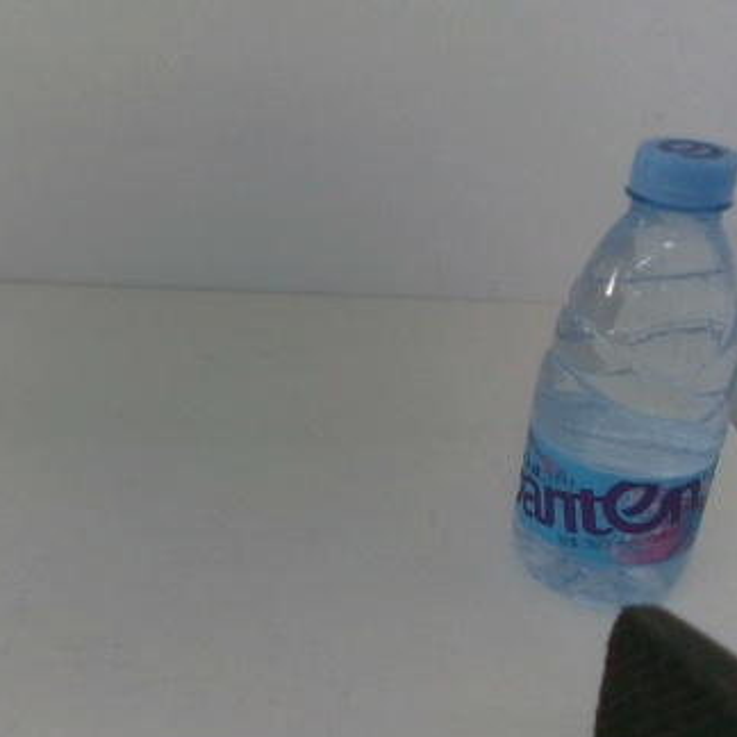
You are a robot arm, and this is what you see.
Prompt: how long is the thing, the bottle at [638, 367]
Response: approximately 0.166 metres

